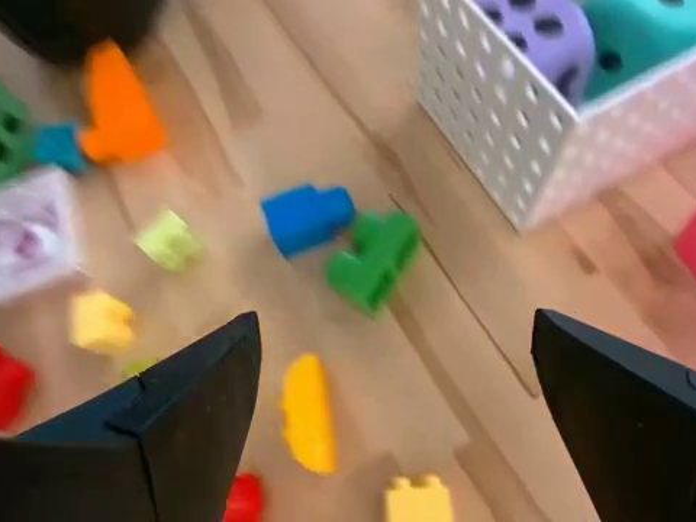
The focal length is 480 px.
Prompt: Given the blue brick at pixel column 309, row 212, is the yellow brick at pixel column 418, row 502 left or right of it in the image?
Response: right

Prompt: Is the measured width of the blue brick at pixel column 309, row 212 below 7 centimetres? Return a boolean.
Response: True

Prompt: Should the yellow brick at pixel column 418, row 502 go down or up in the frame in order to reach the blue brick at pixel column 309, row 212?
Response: up

